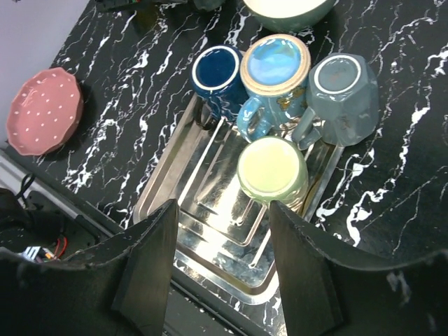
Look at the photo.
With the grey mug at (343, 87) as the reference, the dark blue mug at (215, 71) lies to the left in the picture.
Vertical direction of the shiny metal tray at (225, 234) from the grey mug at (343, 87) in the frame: down
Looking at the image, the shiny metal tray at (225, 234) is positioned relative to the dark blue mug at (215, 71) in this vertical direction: down.
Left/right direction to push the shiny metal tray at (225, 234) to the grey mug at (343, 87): right.
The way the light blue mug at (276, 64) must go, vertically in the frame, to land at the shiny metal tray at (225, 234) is down.
